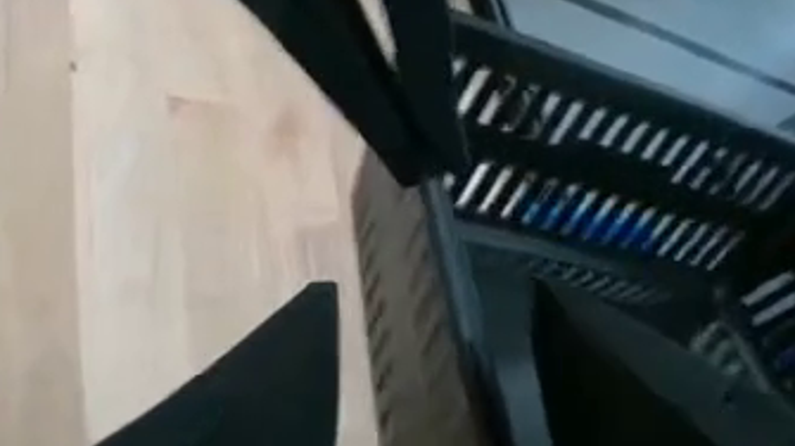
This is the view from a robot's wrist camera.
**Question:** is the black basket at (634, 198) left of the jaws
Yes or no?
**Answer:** No.

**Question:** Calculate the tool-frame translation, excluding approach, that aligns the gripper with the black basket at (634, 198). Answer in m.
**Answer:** Right: 0.063 m; down: 0.021 m.

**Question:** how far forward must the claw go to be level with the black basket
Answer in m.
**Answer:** Approx. 0.096 m.

